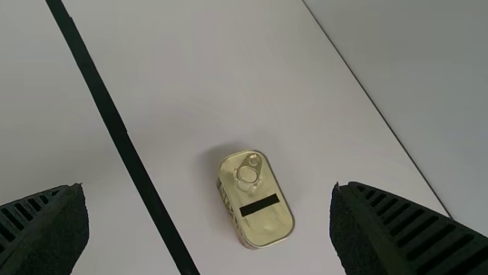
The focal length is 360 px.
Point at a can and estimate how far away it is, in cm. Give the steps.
Position in the image: (261, 216)
Opposite edges: (234, 153), (272, 243)
Size in the image = √((272 - 234)² + (243 - 153)²) = 98 px
Real size ≈ 10.1 cm
Distance = focal length × real size / size in the image = 360 × 10.1 / 98 = 37.1 cm
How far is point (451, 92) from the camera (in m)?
0.364
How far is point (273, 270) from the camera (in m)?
0.395
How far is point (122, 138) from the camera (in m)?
0.419
